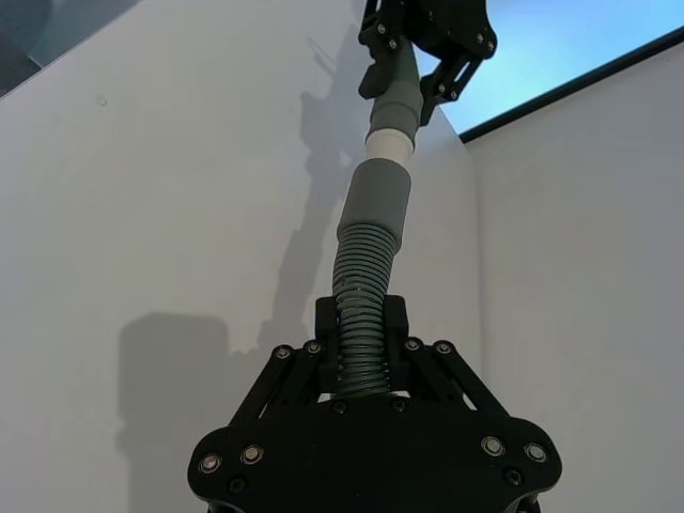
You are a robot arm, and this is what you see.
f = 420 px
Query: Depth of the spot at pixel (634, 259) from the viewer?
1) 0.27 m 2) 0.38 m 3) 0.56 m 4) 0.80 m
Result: 3) 0.56 m
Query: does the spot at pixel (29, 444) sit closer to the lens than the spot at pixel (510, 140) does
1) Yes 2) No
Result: 1) Yes
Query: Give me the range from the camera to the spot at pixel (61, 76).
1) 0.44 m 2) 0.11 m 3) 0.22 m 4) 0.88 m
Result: 3) 0.22 m
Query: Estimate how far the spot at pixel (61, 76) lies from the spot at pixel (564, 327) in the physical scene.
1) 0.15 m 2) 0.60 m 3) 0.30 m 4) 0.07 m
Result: 2) 0.60 m
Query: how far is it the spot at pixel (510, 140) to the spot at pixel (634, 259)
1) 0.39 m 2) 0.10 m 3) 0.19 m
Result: 1) 0.39 m
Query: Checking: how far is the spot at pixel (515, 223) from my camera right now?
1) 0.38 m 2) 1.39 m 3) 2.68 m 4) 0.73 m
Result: 4) 0.73 m
